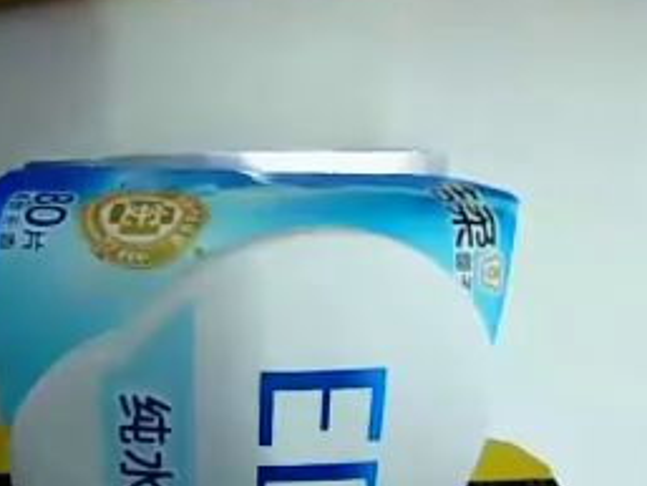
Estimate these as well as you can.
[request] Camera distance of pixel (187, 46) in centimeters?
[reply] 13.1 cm.
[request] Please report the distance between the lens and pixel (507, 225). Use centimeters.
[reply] 8.6 cm.
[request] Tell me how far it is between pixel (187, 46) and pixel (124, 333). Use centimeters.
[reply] 9.3 cm.
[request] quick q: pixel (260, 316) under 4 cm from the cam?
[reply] No.
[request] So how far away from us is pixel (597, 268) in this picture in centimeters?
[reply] 18.4 cm.
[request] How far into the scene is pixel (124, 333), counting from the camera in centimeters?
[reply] 6.5 cm.
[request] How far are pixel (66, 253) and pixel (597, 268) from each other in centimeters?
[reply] 18.2 cm.
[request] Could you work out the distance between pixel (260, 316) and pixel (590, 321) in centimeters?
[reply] 16.7 cm.
